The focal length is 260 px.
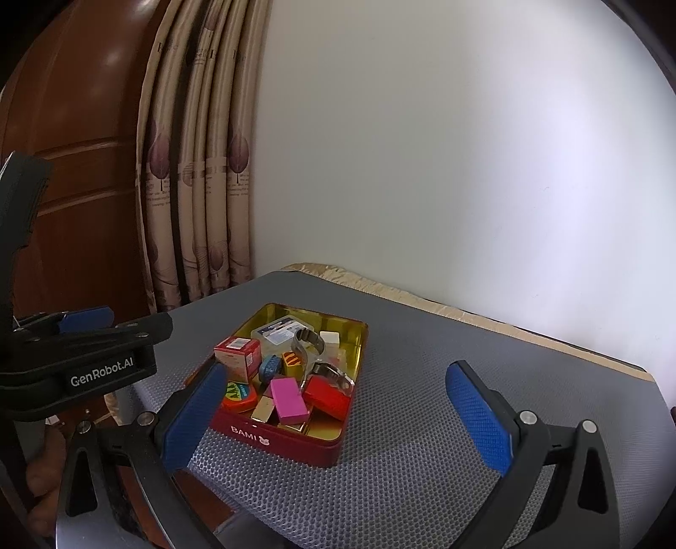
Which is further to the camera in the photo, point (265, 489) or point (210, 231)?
point (210, 231)

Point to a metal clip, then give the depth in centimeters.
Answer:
(313, 340), 37.8 centimeters

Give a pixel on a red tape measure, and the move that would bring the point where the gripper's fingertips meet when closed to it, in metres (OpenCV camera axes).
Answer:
(239, 395), offset (-0.116, 0.096, 0.143)

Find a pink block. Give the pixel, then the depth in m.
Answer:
(288, 399), 0.261 m

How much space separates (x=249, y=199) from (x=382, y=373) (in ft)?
2.643

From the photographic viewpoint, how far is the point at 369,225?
0.684 m

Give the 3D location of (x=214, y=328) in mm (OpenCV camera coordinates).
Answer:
(-233, 86, 455)

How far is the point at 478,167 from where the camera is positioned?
0.486 metres

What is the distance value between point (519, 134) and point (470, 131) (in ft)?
0.403

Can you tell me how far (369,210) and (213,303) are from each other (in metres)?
0.454

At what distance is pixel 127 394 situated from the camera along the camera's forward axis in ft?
0.857

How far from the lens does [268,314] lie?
0.438 m

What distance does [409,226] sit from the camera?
625 mm

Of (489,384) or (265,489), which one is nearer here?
(265,489)

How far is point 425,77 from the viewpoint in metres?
0.469

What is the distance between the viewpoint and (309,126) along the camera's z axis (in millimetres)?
690

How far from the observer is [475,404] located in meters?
0.080

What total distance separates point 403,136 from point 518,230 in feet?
1.167

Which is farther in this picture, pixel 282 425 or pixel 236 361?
pixel 236 361

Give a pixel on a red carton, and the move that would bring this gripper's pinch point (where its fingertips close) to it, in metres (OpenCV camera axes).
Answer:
(237,357), offset (-0.119, 0.051, 0.156)

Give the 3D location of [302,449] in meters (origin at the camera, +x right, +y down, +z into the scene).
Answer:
(-0.033, 0.158, 0.210)

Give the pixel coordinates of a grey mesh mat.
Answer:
(423, 444)
